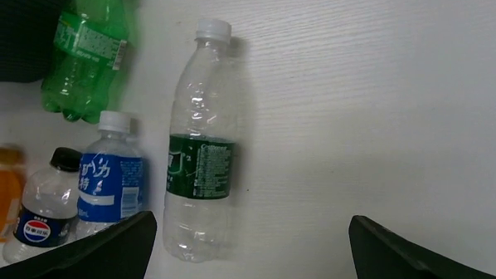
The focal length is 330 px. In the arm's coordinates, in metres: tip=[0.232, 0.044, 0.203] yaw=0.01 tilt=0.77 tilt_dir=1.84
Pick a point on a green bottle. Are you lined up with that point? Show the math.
Green bottle: pixel (93, 32)
Going straight down, the gripper lands at: (306, 174)
Offset right in the image ~ -0.197 m
Offset up in the image ~ 0.136 m
Image right, in the arm's axes = (cos(yaw), sin(yaw)) = (cos(0.01), sin(0.01)) = (1.000, 0.010)
Image up, in the arm's axes = (-sin(yaw), cos(yaw)) = (-0.010, 1.000)
Move = offset right * image right + offset up * image up = -0.197 * (1.000, 0.010) + 0.136 * (-0.010, 1.000) = (-0.198, 0.134) m
Target = tip + move = (0.232, 0.044) + (-0.198, 0.134) = (0.034, 0.178) m
Length of the move = sqrt((-0.198)**2 + 0.134**2) = 0.239 m
Lined up (within 0.02 m)? 0.239 >= 0.02, so no
